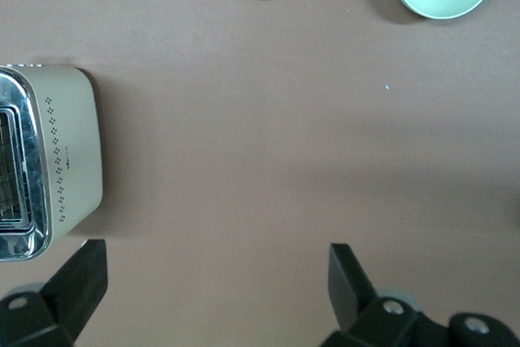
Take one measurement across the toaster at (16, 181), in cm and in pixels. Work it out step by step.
Actual size ≈ 25.8 cm
Edge pixels: (8, 64), (22, 259)
Apparent size = sqrt((22 - 8)^2 + (259 - 64)^2) = 196 px
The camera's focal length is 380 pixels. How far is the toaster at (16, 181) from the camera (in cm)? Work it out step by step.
Distance from the camera = focal length * actual size / apparent size = 380 * 25.8 / 196 = 50.0 cm
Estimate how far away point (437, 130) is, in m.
0.59
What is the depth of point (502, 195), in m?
0.60
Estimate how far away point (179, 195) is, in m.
0.64
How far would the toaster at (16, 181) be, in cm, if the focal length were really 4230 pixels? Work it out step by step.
Distance from the camera = focal length * actual size / apparent size = 4230 * 25.8 / 196 = 556.8 cm
